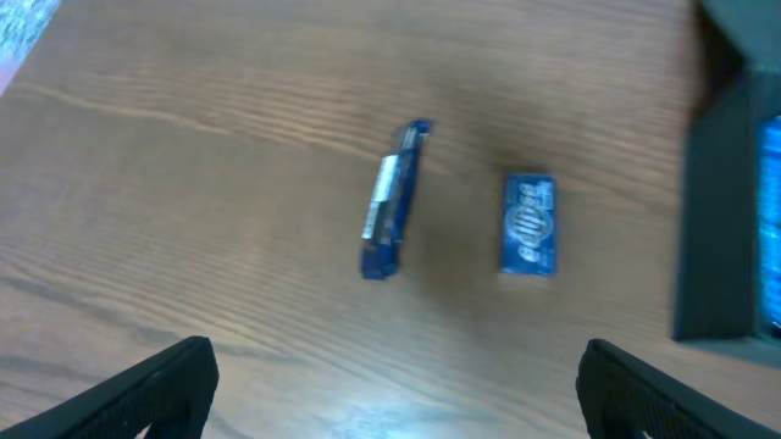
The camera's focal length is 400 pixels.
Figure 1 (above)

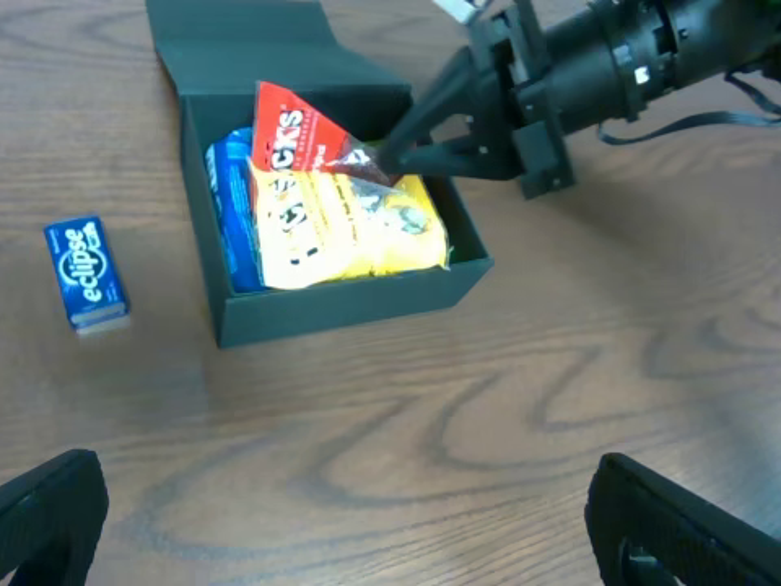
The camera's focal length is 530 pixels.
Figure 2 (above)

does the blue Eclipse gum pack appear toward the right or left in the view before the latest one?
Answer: Right
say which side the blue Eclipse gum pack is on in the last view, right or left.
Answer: Left
